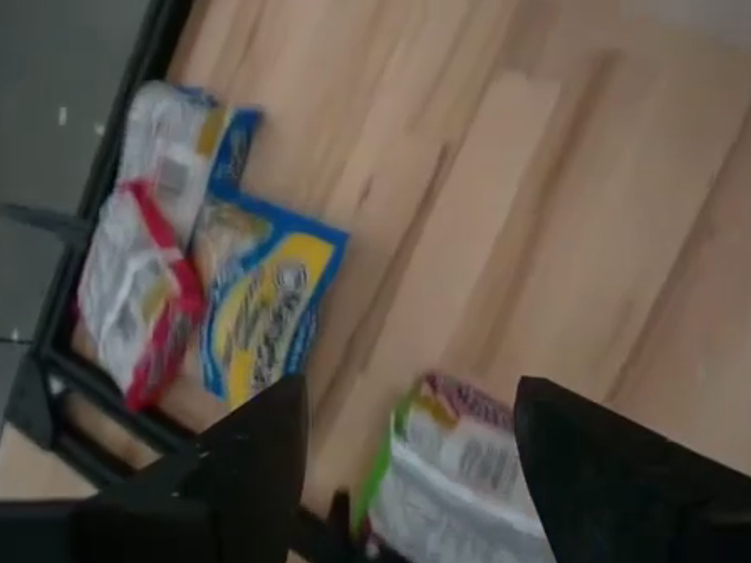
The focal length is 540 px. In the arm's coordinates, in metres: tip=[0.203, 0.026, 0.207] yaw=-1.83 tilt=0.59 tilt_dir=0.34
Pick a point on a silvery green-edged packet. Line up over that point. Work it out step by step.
Silvery green-edged packet: at (458, 478)
Going straight down, the gripper lands at: (522, 383)
Gap right in the picture ≈ -0.029 m
Gap up in the picture ≈ -0.047 m
Picture right, in the arm's axes = (cos(yaw), sin(yaw)) = (cos(-1.83), sin(-1.83)) = (-0.256, -0.967)
Picture up, in the arm's axes = (-sin(yaw), cos(yaw)) = (0.967, -0.256)
Move = gap right * picture right + gap up * picture up = -0.029 * (-0.256, -0.967) + (-0.047) * (0.967, -0.256) = (-0.038, 0.040) m
Goal = tip + move = (0.203, 0.026) + (-0.038, 0.040) = (0.165, 0.066) m
Distance to move = sqrt((-0.038)^2 + 0.040^2) = 0.055 m
Lined up before moving (within 0.02 m)? 0.055 >= 0.02, so no
